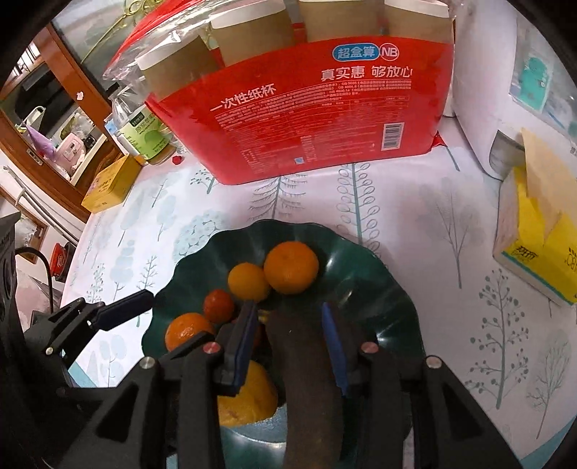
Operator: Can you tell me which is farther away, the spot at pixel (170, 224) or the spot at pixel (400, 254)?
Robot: The spot at pixel (170, 224).
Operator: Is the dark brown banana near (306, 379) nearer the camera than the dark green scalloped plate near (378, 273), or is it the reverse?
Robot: The dark brown banana.
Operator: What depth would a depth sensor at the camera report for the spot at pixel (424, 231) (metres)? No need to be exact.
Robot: 0.17 m.
